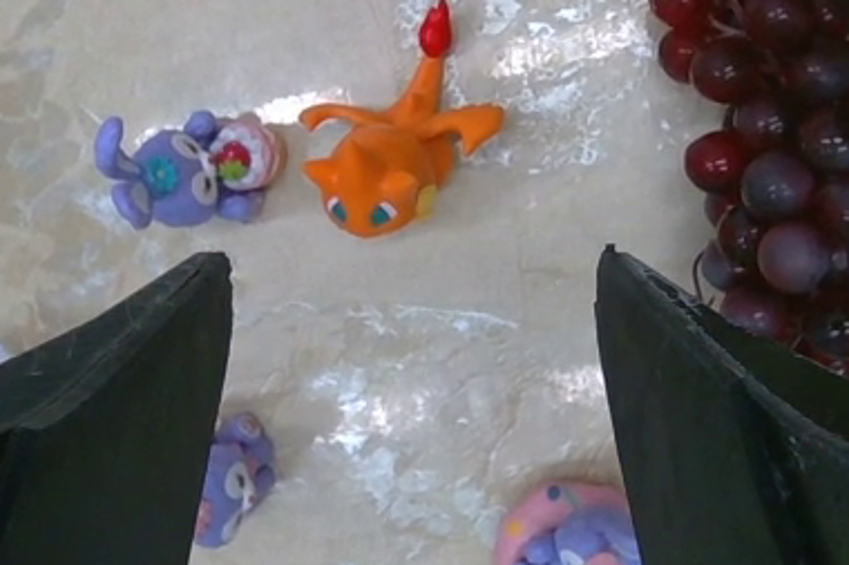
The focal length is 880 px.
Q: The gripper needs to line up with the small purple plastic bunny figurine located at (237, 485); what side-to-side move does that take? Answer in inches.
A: About 2.6 in left, I think.
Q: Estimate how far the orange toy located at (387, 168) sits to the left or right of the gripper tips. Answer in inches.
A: 0.3 in left.
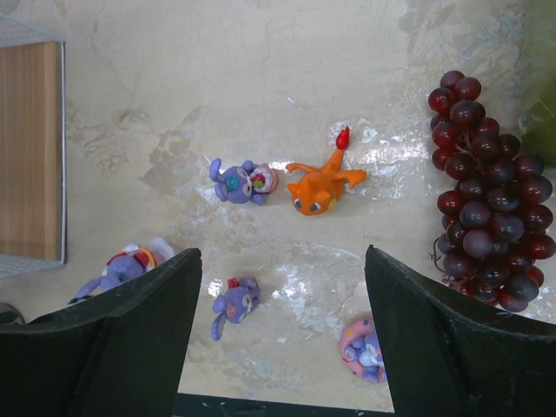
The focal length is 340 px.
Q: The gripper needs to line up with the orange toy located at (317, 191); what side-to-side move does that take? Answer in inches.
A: About 1.1 in right, I think.
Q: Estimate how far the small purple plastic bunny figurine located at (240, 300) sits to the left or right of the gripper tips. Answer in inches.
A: 1.7 in left.
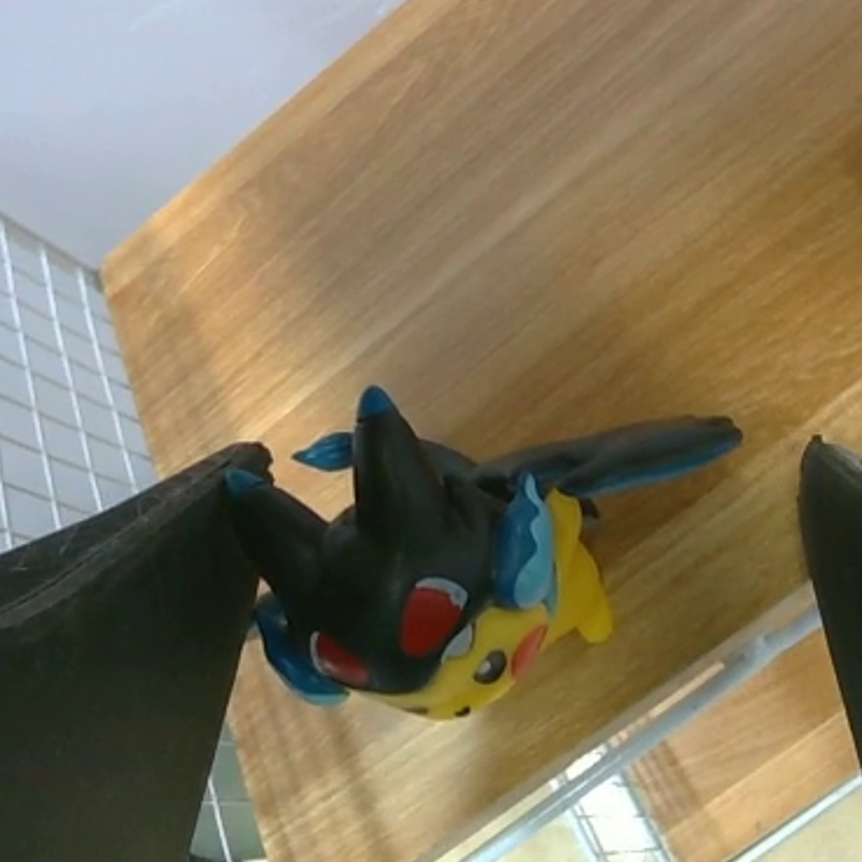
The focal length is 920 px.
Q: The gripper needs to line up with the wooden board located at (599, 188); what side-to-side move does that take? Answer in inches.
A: About 0.6 in right, I think.
